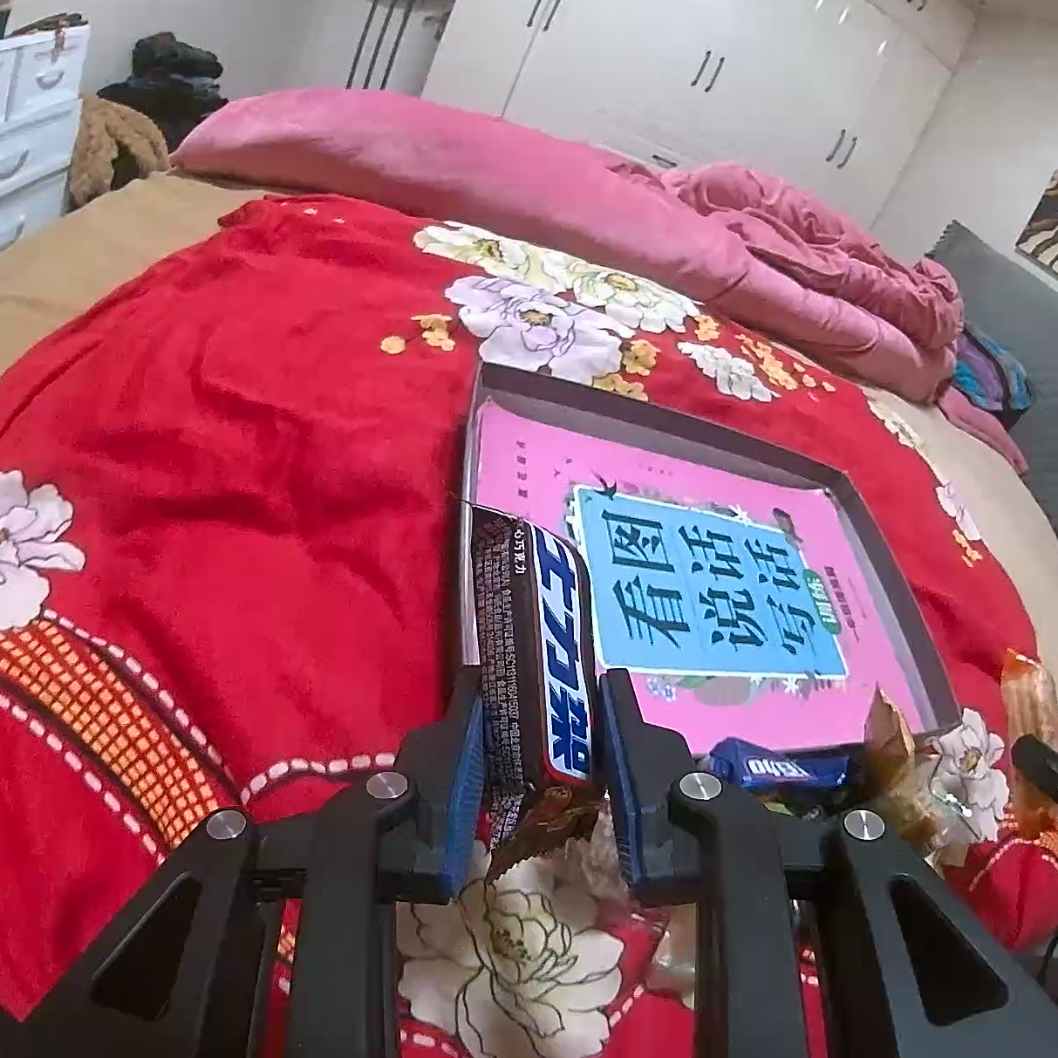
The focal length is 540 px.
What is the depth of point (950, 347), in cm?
110.6
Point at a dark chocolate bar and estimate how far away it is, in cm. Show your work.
Position in the image: (529, 574)
Endpoints: (481, 692), (595, 685)
Size in the image = √((595 - 481)² + (692 - 685)²) = 114 px
True size ≈ 2.4 cm
Depth = focal length · true size / size in the image = 540 · 2.4 / 114 = 11.4 cm
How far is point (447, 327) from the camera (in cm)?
36.3
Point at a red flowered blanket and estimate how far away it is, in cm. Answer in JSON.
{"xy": [160, 590], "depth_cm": 17.0}
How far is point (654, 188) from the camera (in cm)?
78.0
